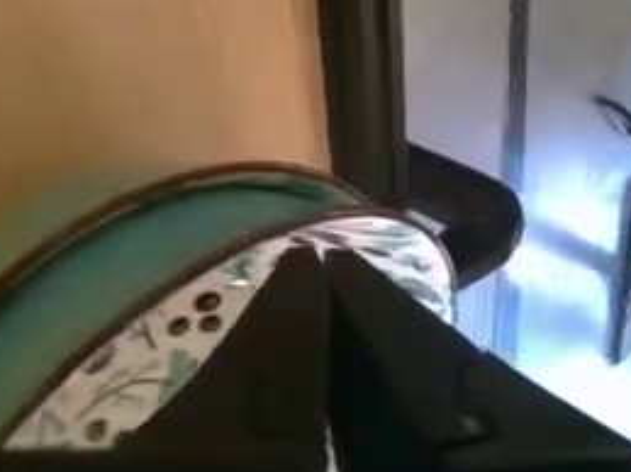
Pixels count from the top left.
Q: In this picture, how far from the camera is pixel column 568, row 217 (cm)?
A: 227.8 centimetres
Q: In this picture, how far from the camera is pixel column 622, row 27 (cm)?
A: 206.6 centimetres
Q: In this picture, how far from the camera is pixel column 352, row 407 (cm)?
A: 8.5 centimetres
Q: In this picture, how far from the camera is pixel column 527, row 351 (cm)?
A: 243.4 centimetres
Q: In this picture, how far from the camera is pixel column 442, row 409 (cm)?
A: 6.6 centimetres
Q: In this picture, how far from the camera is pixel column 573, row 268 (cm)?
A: 242.3 centimetres
